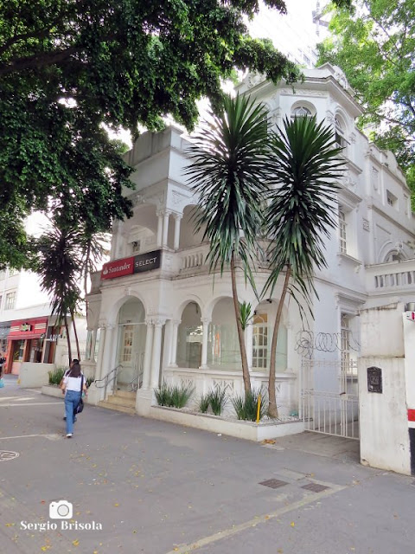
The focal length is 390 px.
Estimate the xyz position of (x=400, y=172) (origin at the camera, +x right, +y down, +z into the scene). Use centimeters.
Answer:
(918, -495, 1848)

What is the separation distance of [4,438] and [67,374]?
1.74 metres

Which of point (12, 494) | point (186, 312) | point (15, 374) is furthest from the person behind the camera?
point (15, 374)

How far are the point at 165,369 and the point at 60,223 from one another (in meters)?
5.53

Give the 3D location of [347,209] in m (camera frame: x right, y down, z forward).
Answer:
(5.09, -2.46, 14.11)

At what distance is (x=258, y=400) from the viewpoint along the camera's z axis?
9.02 metres

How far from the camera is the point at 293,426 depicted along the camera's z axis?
31.2ft

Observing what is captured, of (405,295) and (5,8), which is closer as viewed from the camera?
(5,8)

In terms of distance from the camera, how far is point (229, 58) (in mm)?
9742

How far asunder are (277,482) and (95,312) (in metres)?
12.6

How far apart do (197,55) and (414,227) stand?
1435 centimetres

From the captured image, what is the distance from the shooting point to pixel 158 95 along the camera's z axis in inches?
401

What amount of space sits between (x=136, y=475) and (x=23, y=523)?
79.7 inches

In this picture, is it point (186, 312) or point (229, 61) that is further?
point (186, 312)

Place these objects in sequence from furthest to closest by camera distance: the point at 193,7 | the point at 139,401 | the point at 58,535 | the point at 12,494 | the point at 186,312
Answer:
the point at 186,312
the point at 139,401
the point at 193,7
the point at 12,494
the point at 58,535

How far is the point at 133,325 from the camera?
16016mm

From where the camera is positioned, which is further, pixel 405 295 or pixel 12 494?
pixel 405 295

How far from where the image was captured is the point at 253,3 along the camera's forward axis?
335 inches

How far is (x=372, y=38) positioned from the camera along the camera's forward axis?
19.6 metres

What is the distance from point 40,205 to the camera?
11.0m

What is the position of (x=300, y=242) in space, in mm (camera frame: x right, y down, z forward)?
(2148, -789, 8992)

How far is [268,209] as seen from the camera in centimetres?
973

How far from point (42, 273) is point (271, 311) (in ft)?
29.3
